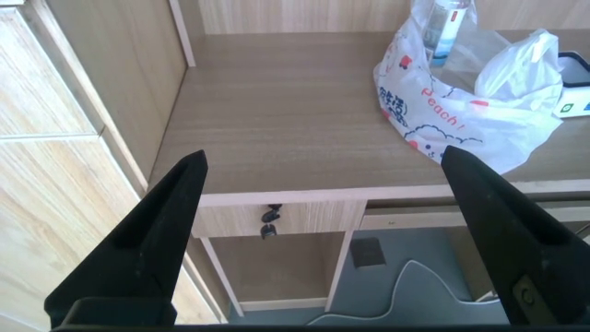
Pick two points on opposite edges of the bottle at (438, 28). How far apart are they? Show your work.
Real size ~ 5.1 cm
Edges: (428, 24), (456, 35)
Apparent size = sqrt((456 - 428)**2 + (35 - 24)**2) = 30 px
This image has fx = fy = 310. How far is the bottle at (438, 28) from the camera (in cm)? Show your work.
Distance from the camera = focal length * real size / apparent size = 310 * 5.1 / 30 = 52.7 cm
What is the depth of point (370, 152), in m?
0.469
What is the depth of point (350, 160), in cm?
45.9
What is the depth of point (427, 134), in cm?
44.3
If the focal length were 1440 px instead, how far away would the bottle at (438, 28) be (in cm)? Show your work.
Distance from the camera = focal length * real size / apparent size = 1440 * 5.1 / 30 = 244.8 cm
